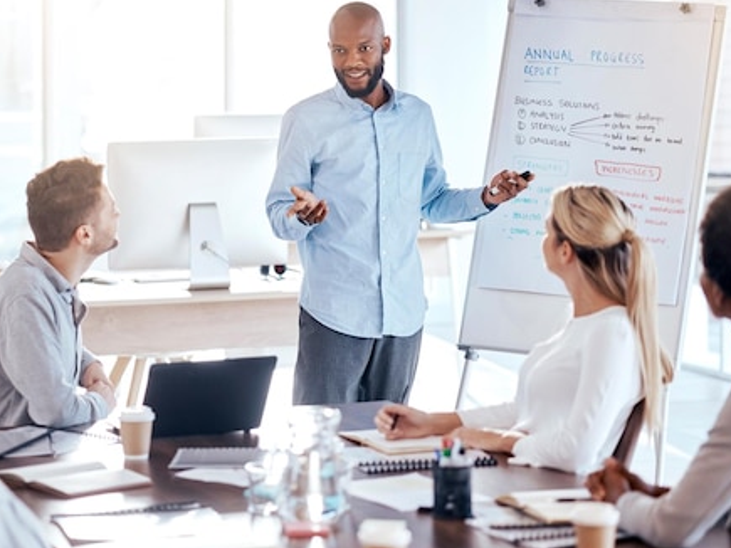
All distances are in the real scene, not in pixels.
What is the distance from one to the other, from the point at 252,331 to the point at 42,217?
5.76 feet

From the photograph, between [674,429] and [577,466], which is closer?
[577,466]

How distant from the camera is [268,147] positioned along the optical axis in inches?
204

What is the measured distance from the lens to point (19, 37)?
9089mm

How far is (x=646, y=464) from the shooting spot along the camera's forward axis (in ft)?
19.5

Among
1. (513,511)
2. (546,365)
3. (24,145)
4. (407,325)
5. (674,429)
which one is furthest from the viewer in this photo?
(24,145)

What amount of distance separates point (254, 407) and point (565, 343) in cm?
67

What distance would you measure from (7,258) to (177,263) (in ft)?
14.2

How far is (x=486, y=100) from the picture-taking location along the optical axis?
9.45 m

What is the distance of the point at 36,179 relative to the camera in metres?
3.57

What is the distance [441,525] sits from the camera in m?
2.54

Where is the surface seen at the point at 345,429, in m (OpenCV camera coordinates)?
(-0.04, 0.33, 3.35)

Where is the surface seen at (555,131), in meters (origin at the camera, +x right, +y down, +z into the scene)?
(0.59, -0.44, 4.93)

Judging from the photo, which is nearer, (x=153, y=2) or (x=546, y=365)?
(x=546, y=365)

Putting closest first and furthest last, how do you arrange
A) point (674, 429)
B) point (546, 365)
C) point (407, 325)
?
point (546, 365) < point (407, 325) < point (674, 429)

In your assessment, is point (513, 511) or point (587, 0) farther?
point (587, 0)

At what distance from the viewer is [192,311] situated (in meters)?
5.13

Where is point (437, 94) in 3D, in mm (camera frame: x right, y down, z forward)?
(426, -1054, 9414)

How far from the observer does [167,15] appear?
9.43 m

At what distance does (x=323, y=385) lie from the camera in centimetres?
432

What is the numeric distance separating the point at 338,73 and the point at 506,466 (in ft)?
5.44

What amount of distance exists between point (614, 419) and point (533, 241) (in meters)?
1.96

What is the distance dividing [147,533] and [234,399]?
2.70 ft
